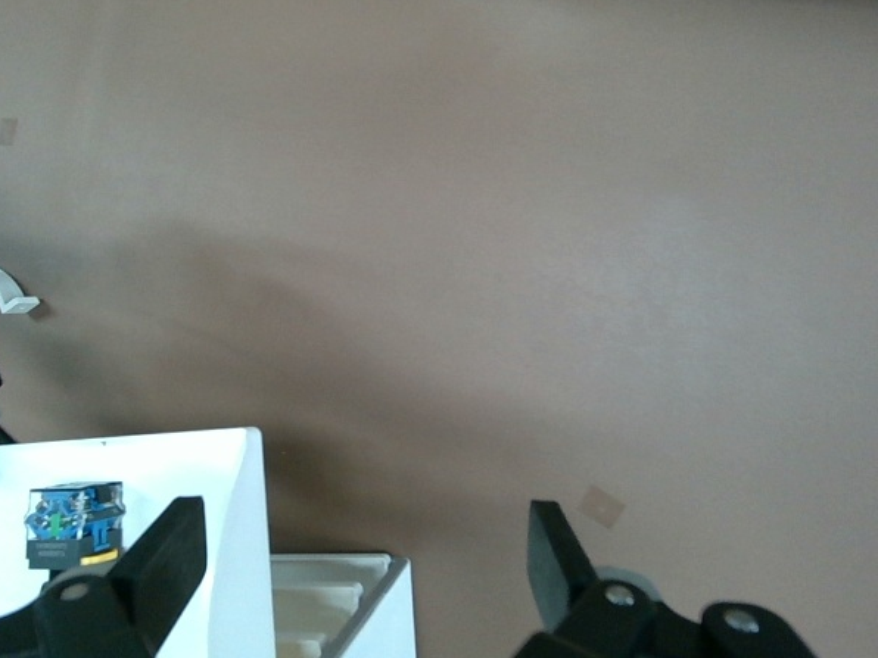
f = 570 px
Range to the button in millimeters? Return JSON.
Answer:
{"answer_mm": 286}
Range to the drawer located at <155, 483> in millimeters? Return JSON.
Answer:
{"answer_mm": 305}
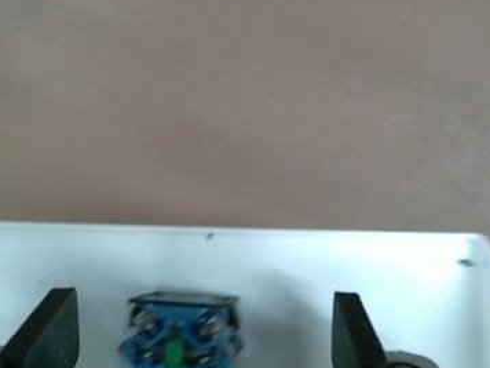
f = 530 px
Range to the button located at <178, 363> in millimeters? Return JSON.
Answer:
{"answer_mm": 170}
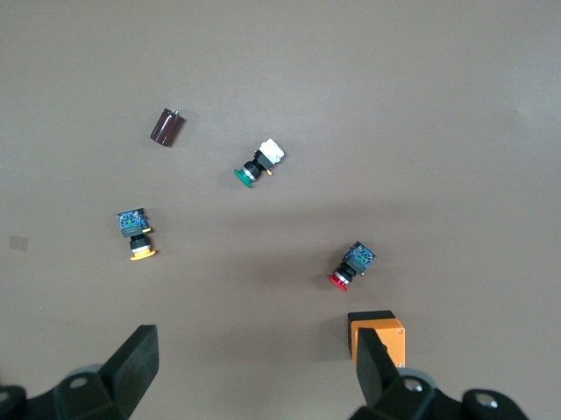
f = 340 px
Range to the orange box located at <394, 339> in millimeters? Return JSON.
Answer:
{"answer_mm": 525}
